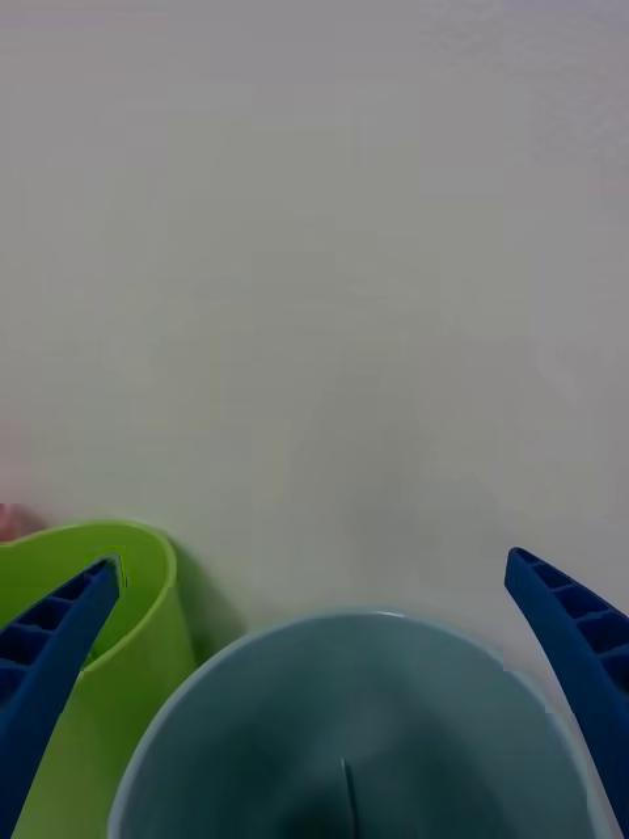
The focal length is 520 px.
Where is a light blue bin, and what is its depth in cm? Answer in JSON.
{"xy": [353, 724], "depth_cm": 27.6}
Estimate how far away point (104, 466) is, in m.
0.36
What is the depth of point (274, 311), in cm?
24.9
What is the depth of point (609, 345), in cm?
18.5
